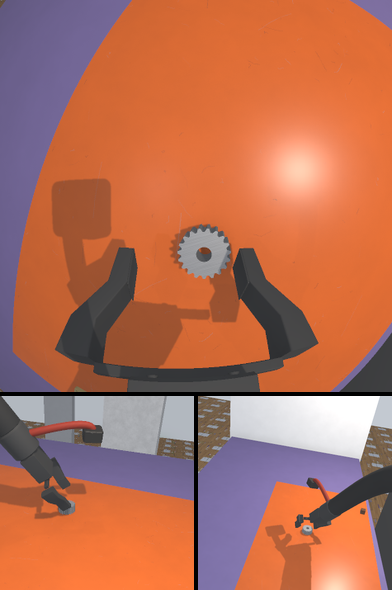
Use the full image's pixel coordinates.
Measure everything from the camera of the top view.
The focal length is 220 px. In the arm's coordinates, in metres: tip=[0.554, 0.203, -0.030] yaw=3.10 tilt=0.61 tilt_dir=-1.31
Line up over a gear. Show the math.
Gear: pixel (200, 259)
Where the gripper would land, going straight down: (188, 253)
Error right in the image ≈ 0.007 m
Error up in the image ≈ -0.005 m
Image right, in the arm's axes = (cos(yaw), sin(yaw)) = (cos(3.10), sin(3.10)) = (-0.999, 0.042)
Image up, in the arm's axes = (-sin(yaw), cos(yaw)) = (-0.042, -0.999)
Move = error right · image right + error up · image up = 0.007 · (-0.999, 0.042) + (-0.005) · (-0.042, -0.999) = (-0.007, 0.005) m
Target = tip + move = (0.554, 0.203) + (-0.007, 0.005) = (0.547, 0.208) m
Distance to move = √((-0.007)² + 0.005²) = 0.009 m
Lined up before the move (within 0.02 m)? 0.009 < 0.02, so yes
